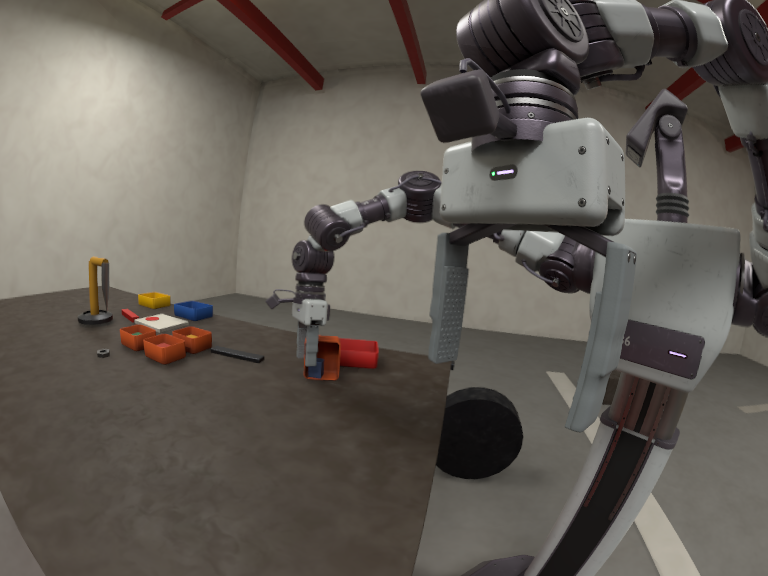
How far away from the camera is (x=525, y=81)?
0.13 metres

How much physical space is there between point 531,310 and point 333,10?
6014mm

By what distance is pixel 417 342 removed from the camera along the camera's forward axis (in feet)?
14.11

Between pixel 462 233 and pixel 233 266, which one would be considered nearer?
pixel 462 233

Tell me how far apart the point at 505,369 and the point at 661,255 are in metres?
3.39

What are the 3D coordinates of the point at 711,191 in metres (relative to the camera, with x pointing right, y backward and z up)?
(6.835, -3.801, 2.014)

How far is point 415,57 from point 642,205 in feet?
15.83

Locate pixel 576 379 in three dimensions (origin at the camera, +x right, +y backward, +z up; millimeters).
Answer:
(2248, -3111, -1068)

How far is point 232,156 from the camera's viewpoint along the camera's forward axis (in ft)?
18.80

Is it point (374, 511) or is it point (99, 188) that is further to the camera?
point (99, 188)

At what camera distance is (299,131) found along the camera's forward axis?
19.148 ft

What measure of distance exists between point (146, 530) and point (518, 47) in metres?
0.52

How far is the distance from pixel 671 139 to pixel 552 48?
0.47 metres

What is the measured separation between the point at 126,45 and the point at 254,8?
6.795 feet

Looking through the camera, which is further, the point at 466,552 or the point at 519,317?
the point at 519,317

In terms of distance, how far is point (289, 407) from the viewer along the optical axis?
1.748ft

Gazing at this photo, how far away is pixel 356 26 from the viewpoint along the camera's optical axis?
3.98 m

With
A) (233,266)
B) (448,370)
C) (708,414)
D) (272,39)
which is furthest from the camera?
(233,266)

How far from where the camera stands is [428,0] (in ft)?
10.48

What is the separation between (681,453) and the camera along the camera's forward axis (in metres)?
1.42

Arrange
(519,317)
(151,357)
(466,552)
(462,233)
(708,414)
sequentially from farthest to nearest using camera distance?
(519,317) → (708,414) → (466,552) → (151,357) → (462,233)

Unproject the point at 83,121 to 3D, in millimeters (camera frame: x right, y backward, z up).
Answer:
(-4043, -2426, 2240)

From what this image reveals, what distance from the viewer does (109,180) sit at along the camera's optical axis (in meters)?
3.15
